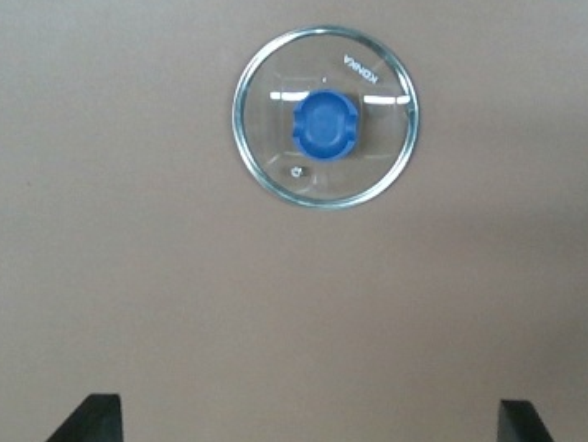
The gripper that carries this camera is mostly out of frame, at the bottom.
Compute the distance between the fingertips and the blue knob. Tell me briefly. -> 40.0 cm in a straight line.
